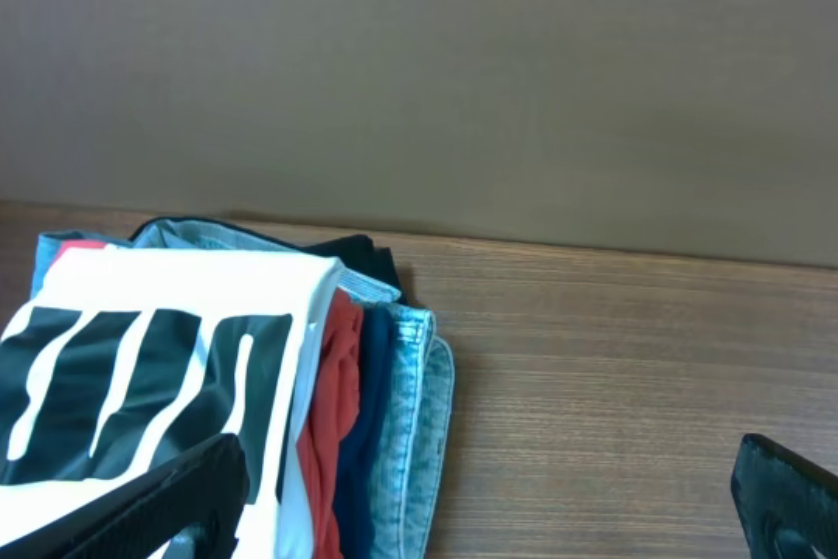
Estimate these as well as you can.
You point straight at the grey-blue garment near (405, 475) after moving 5.1 centimetres left and 15.9 centimetres down.
The lateral offset of the red garment near (332, 412) from the gripper fingertips is 8.3 centimetres left.
Laterally, the navy garment near (360, 443) lies away from the gripper tips by 7.4 centimetres left.
Measured along the approach axis, the fingertips are short of the navy garment near (360, 443) by 14.1 centimetres.
Along where the gripper points, the separation between its tips and the grey-blue garment near (405, 475) is 14.2 centimetres.
